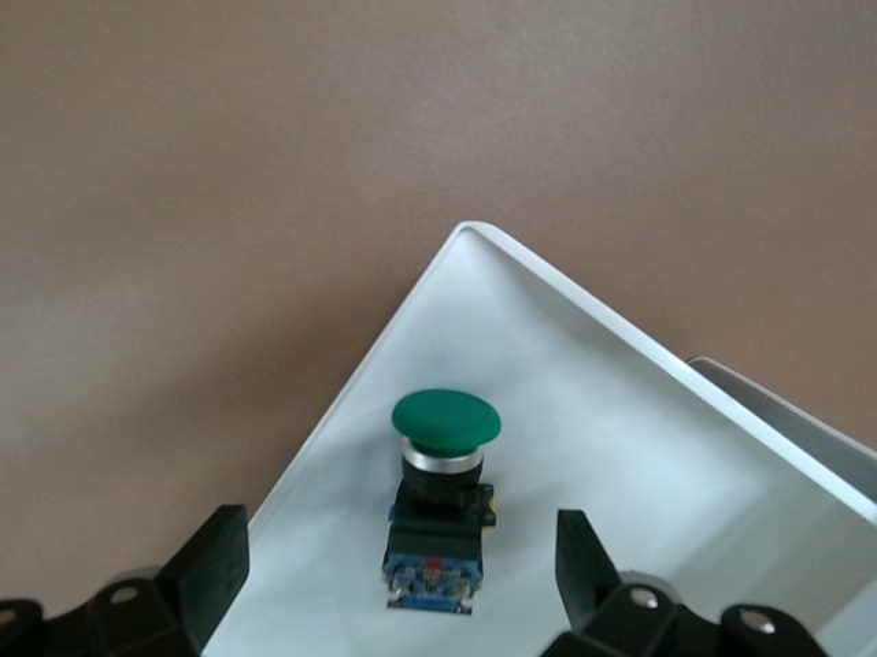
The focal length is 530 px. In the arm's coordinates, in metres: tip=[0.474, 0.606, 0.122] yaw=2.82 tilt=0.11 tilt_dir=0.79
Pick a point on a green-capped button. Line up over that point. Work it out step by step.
Green-capped button: at (448, 423)
Going straight down, the gripper lands at: (416, 471)
Offset right in the picture ≈ 0.013 m
Offset up in the picture ≈ 0.019 m
Picture right, in the arm's axes = (cos(yaw), sin(yaw)) = (cos(2.82), sin(2.82)) = (-0.949, 0.316)
Picture up, in the arm's axes = (-sin(yaw), cos(yaw)) = (-0.316, -0.949)
Move = offset right × picture right + offset up × picture up = 0.013 × (-0.949, 0.316) + 0.019 × (-0.316, -0.949) = (-0.018, -0.014) m
Goal = tip + move = (0.474, 0.606) + (-0.018, -0.014) = (0.456, 0.592) m
Distance to move = √((-0.018)² + (-0.014)²) = 0.023 m
Already lined up (within 0.02 m)? 0.023 ≥ 0.02, so no
